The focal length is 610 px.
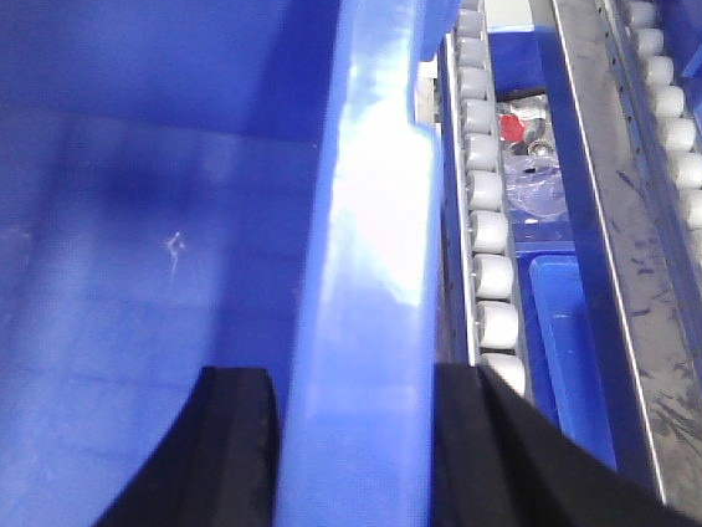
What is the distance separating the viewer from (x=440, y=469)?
0.090m

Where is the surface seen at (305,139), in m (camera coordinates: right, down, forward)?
(-0.023, -0.063, 0.310)

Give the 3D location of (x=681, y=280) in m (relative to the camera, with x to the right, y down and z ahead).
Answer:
(0.222, 0.011, 0.422)

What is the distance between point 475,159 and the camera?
1.542 feet

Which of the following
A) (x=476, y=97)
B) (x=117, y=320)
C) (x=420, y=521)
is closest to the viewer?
(x=420, y=521)

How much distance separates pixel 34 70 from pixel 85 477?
17.5cm

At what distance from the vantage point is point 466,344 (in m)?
0.397

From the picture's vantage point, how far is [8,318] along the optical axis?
0.261 metres

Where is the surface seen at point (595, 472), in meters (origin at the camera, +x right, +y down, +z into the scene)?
(0.031, 0.027, 0.081)

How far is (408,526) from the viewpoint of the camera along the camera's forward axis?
0.283ft

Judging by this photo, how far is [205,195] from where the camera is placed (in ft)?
0.949

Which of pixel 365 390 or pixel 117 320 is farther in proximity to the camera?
pixel 117 320

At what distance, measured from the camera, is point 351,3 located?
126 millimetres

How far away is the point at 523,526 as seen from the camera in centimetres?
7.9

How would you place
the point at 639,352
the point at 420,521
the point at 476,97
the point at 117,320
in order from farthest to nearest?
the point at 476,97, the point at 639,352, the point at 117,320, the point at 420,521

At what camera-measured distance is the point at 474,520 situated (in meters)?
0.080

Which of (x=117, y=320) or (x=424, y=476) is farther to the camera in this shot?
(x=117, y=320)

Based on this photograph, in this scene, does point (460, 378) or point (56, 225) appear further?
point (56, 225)

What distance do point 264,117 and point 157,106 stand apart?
0.051 m

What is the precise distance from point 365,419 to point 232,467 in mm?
20

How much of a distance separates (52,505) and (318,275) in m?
0.195

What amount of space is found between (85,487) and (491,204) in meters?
0.324

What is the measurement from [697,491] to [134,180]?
325 millimetres
